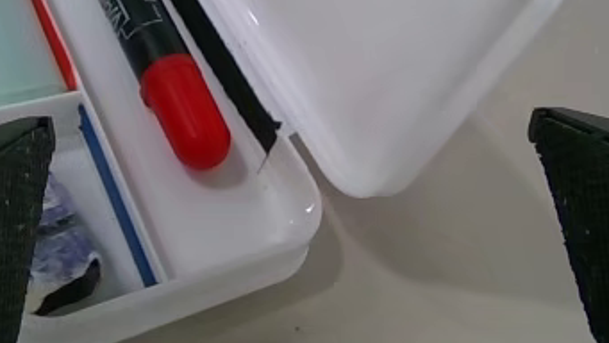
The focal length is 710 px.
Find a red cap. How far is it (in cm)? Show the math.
Location: (174, 90)
Endpoints: (159, 59), (211, 166)
Span in the image = √((211 - 159)² + (166 - 59)²) = 119 px
True span ≈ 3.6 cm
Depth = focal length × true span / span in the image = 710 × 3.6 / 119 = 21.5 cm
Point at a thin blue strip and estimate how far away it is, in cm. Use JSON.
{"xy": [88, 125], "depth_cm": 20.4}
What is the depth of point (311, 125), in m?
0.204
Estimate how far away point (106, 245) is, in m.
0.187
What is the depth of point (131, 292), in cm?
17.7
